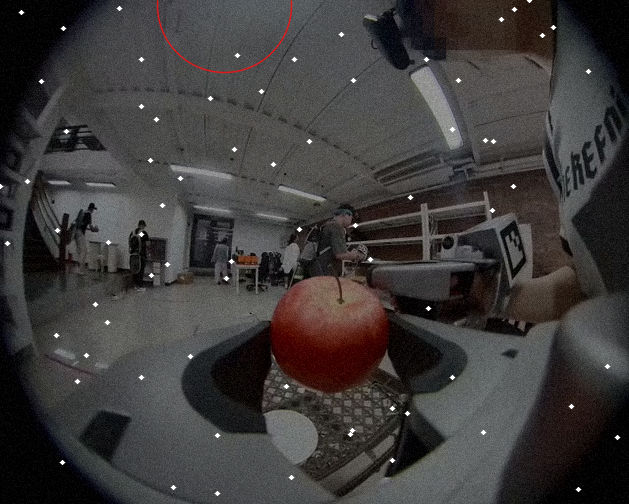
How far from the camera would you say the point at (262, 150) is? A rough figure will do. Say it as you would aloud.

Two hundred twenty-three centimetres

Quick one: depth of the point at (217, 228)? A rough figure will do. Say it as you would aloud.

Five hundred ten centimetres

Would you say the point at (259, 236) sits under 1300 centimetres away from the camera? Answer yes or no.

Yes

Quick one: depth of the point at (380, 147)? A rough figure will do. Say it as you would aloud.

Two hundred nine centimetres

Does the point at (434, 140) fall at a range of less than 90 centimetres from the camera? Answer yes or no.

No

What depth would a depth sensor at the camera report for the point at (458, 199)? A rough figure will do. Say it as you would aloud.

Two hundred six centimetres

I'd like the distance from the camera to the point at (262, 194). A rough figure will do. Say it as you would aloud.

Four hundred seven centimetres

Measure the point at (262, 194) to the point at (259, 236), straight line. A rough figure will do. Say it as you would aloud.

One hundred ninety-eight centimetres

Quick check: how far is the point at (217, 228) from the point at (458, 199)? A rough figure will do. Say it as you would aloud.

Seven hundred thirty-three centimetres

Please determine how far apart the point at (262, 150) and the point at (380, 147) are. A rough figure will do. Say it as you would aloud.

Two hundred five centimetres

